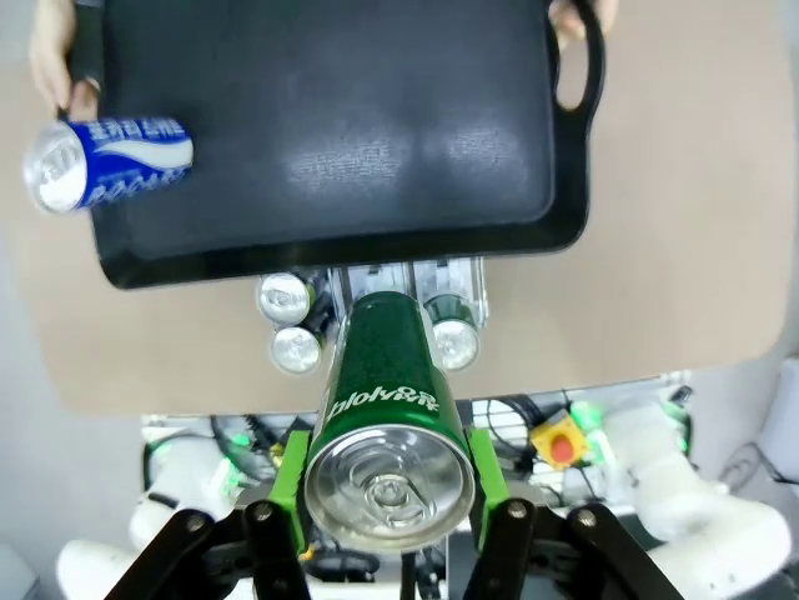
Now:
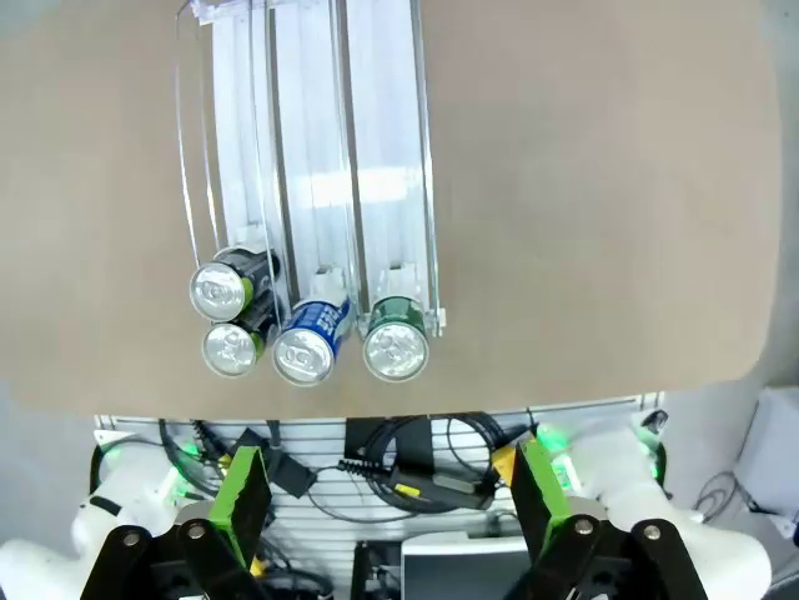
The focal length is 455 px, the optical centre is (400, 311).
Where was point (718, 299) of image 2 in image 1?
[737, 282]
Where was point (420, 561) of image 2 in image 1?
[461, 538]
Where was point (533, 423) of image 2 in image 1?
[567, 401]
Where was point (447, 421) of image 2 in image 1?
[487, 402]
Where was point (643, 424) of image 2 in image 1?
[670, 399]
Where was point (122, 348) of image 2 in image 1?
[178, 350]
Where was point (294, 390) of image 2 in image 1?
hidden
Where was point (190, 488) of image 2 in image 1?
[242, 477]
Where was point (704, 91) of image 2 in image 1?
[720, 88]
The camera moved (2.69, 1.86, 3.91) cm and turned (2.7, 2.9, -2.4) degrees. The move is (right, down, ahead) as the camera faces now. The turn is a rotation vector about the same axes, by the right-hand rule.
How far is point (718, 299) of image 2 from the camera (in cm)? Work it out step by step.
In image 1: (737, 282)
Lens distortion: too large to triangulate
Depth ~ 48.3 cm
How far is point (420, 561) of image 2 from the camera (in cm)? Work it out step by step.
In image 1: (461, 538)
Lens distortion: too large to triangulate
Depth ~ 72.5 cm
